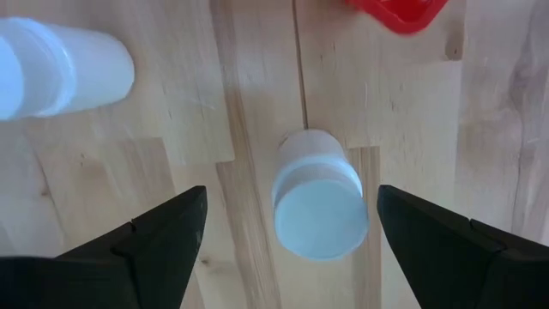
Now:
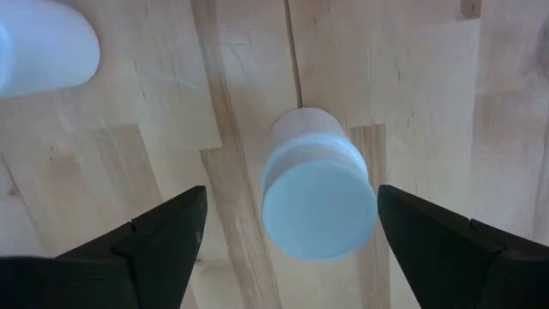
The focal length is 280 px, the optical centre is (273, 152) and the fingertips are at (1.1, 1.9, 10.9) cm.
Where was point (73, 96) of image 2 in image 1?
[108, 110]
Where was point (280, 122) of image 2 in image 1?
[288, 141]
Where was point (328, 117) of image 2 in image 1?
[330, 138]
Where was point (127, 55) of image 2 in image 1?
[157, 76]
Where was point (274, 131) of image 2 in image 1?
[283, 149]
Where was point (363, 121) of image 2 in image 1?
[360, 143]
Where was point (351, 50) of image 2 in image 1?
[351, 81]
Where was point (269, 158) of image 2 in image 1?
[279, 174]
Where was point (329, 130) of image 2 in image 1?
[331, 152]
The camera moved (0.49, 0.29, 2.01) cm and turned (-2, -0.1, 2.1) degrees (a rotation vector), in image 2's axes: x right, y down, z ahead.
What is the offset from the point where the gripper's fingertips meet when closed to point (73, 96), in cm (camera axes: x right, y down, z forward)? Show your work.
Match in image 1: (108, 110)
Lens distortion: small
Corrected for the turn = (108, 110) rotated by (2, 0.1, -2.1) degrees = (106, 106)
Parallax in x = 106 - 73 = 33 px
Pixels from centre = 106 - 273 = -167 px
Depth = (focal length * move right - pixels from centre * move ahead) / parallax = (280 * 0.49 - (-167) * 2.01) / 33 = (137.2 - (-335.67)) / 33 = 472.87 / 33 = 14.3 cm
Right of the camera: about -10.4 cm
Down from the camera: about -2.9 cm
From the fingertips = (right, down, depth) - fingertips = (-10.4, -2.9, 14.3) - (1.1, 1.9, 10.9) = (-11.5, -4.8, 3.4) cm
Between the fingers? no
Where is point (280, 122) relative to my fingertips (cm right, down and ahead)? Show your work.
Match in image 1: (288, 141)
Lens distortion: small
Corrected for the turn = (288, 141) rotated by (2, 0.1, -2.1) degrees = (288, 131)
Parallax in y = 131 - 122 = 9 px, too small to triangulate
Depth by eye: about 14.0 cm
Right of the camera = (x - centre x) * depth / focal length = (280 - 273) * 14.0 / 280 = 0.3 cm
Down from the camera = (y - centre y) * depth / focal length = (122 - 152) * 14.0 / 280 = -1.5 cm
From the fingertips = (right, down, depth) - fingertips = (0.3, -1.5, 14.0) - (1.1, 1.9, 10.9) = (-0.8, -3.4, 3.1) cm
Between the fingers? no
